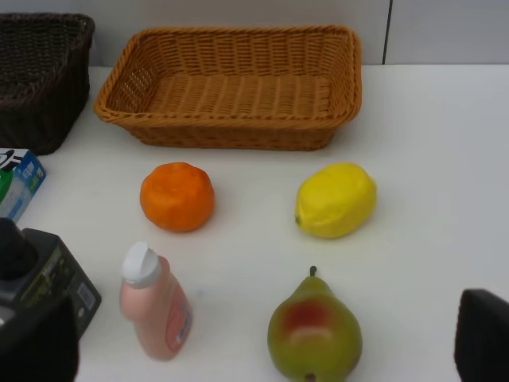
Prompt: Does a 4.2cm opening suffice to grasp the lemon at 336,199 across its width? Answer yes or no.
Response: No

